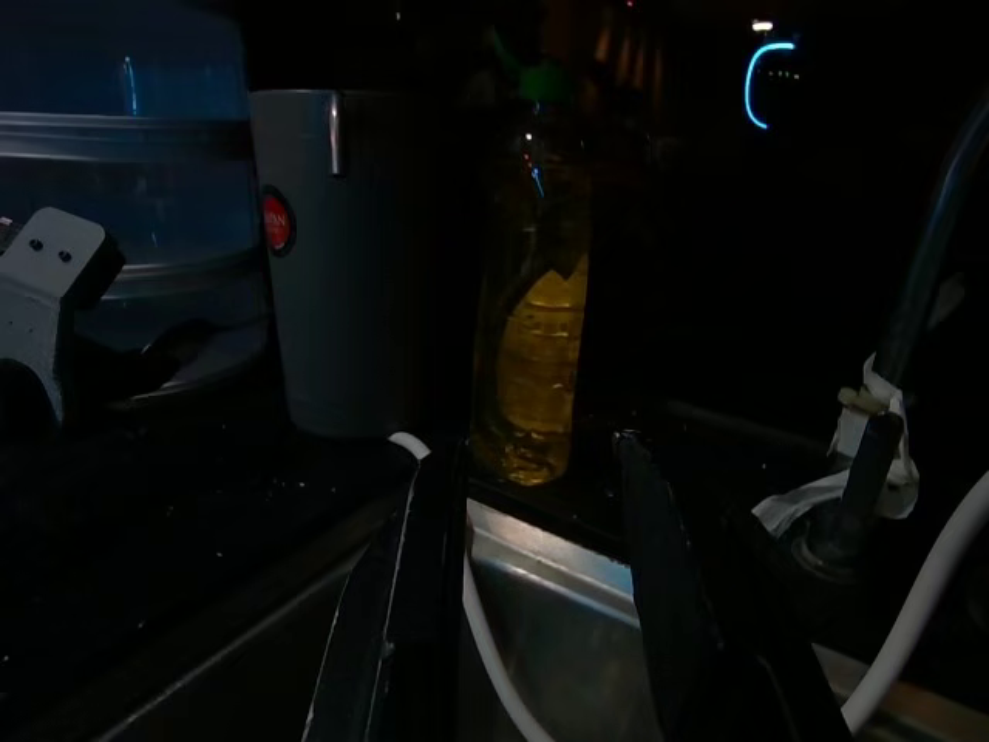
Along its longest axis, the yellow bottle measures 10 in.
